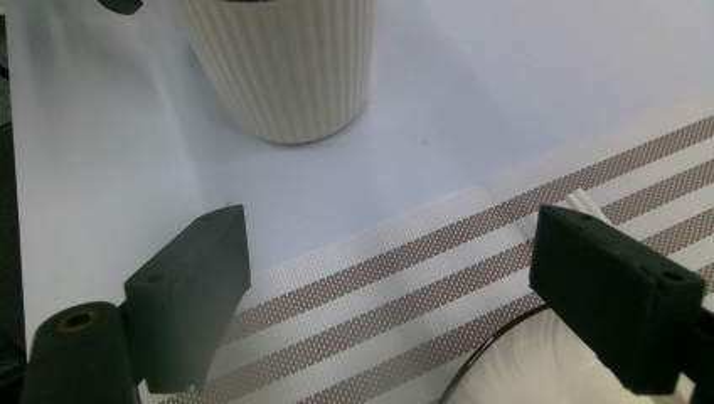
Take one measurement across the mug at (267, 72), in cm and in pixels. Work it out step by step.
True size ≈ 7.9 cm
Endpoints: (206, 72), (369, 72)
Size in the image = 369 − 206 = 163 px
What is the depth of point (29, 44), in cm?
23.5
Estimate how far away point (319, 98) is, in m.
0.17
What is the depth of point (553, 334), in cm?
15.1
